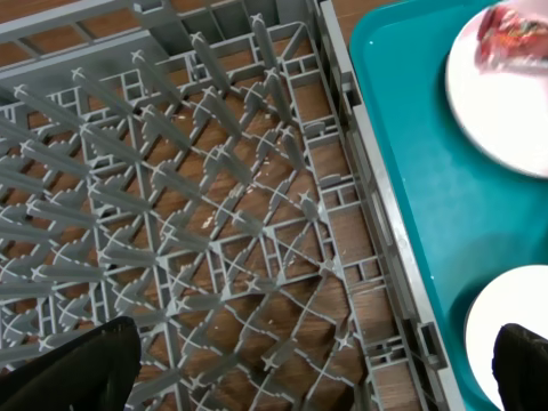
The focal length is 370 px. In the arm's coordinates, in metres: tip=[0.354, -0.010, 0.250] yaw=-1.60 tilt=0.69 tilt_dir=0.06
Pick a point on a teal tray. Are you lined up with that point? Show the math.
Teal tray: at (410, 148)
Spot straight below the gripper: (336, 306)
Offset right in the image ≈ 0.073 m
Offset up in the image ≈ 0.150 m
Image right, in the arm's axes = (cos(yaw), sin(yaw)) = (cos(-1.60), sin(-1.60)) = (-0.029, -1.000)
Image up, in the arm's axes = (-sin(yaw), cos(yaw)) = (1.000, -0.029)
Move = offset right × image right + offset up × image up = 0.073 × (-0.029, -1.000) + 0.150 × (1.000, -0.029) = (0.148, -0.077) m
Target = tip + move = (0.354, -0.010) + (0.148, -0.077) = (0.502, -0.087) m
Length of the move = √(0.148² + (-0.077)²) = 0.167 m
Lined up (within 0.02 m)? 0.167 ≥ 0.02, so no
